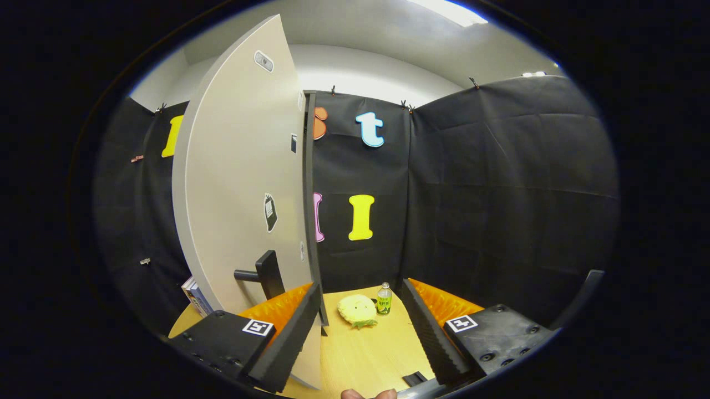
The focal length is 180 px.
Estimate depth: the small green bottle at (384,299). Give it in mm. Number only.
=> 539
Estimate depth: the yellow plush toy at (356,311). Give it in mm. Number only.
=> 513
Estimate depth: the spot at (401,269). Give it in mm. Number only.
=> 1287
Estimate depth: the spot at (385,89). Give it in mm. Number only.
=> 1150
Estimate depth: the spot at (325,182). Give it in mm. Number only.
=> 1005
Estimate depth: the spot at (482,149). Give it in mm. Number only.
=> 702
